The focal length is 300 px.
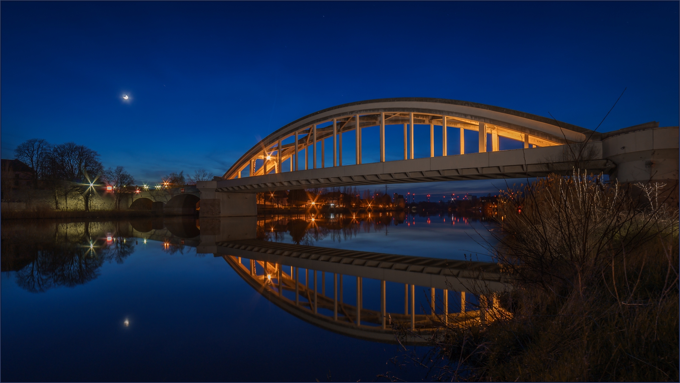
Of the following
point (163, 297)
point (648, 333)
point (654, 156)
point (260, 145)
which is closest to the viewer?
point (648, 333)

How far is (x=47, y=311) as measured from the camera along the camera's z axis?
566 cm

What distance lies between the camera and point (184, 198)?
53156 millimetres

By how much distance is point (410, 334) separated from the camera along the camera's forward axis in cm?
452

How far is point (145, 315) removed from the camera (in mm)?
5453

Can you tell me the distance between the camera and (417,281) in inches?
311

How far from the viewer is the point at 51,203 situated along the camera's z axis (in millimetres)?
40125

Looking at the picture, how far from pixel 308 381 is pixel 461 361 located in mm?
1661

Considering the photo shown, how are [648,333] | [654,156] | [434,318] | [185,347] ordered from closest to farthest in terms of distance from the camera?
[648,333] → [185,347] → [434,318] → [654,156]

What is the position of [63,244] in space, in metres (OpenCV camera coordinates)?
(-13.42, 2.57, 14.55)

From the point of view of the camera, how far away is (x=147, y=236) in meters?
20.6

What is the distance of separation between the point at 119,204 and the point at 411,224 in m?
46.5

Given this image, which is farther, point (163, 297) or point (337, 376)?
point (163, 297)

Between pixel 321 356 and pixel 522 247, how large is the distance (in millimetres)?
3699

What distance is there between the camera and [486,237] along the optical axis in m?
18.6

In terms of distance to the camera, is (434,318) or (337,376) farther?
(434,318)

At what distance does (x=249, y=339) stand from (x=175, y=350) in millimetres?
951

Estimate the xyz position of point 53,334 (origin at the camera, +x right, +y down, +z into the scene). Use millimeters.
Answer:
(-4389, 2193, 4586)

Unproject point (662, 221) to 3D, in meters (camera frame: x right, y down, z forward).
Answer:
(6.37, 0.58, 5.92)

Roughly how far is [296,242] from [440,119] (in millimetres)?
16203

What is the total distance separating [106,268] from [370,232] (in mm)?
16752

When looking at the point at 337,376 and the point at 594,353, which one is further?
the point at 337,376

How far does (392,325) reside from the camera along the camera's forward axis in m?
4.90
